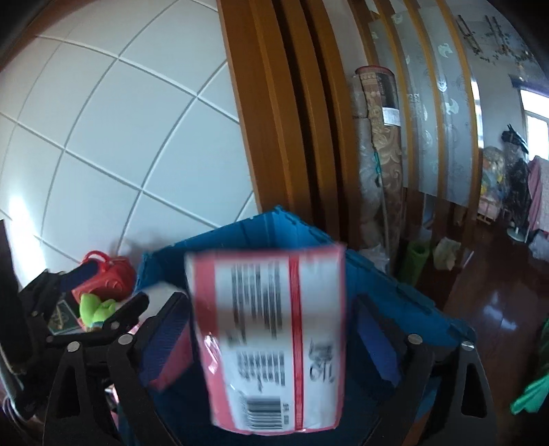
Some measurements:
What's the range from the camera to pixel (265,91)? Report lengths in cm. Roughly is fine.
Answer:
65 centimeters
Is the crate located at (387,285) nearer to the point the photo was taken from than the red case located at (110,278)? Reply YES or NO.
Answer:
YES
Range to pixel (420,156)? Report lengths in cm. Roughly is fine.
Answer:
94 centimeters
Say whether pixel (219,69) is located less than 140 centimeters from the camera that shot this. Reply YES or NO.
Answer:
YES
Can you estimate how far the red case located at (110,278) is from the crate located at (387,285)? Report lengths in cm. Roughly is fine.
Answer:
80 centimeters
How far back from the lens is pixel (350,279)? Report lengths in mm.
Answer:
331 millimeters
